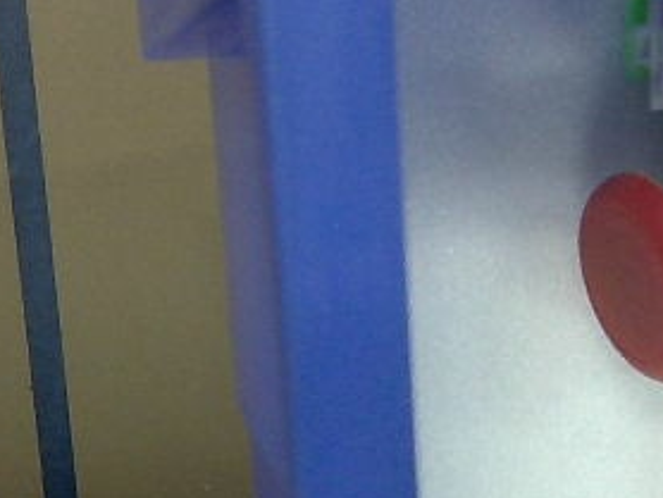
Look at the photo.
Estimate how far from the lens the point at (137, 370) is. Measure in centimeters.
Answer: 32.8
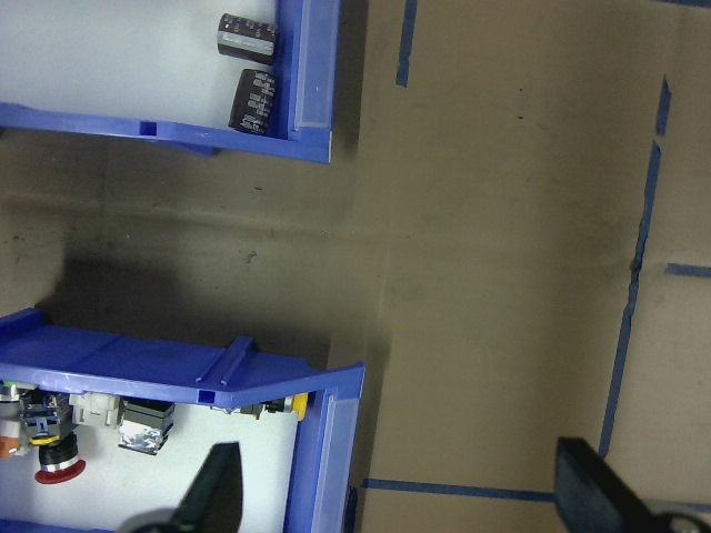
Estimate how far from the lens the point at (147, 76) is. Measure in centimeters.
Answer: 42.8
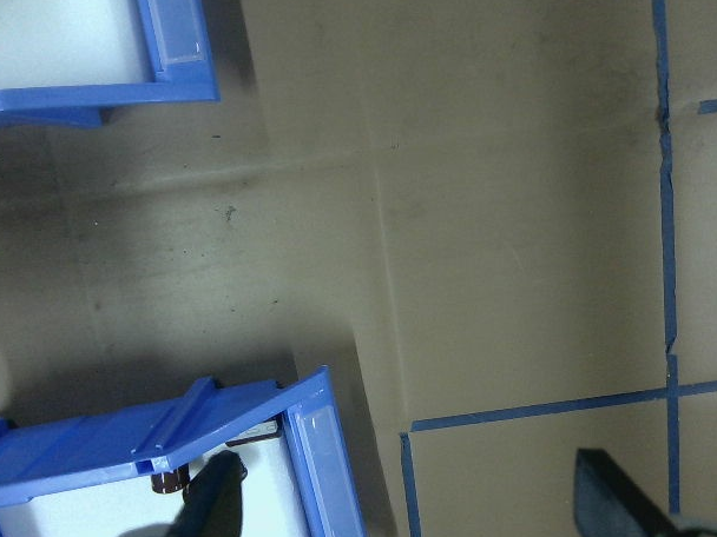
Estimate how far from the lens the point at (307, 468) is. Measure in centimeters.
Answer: 42.6
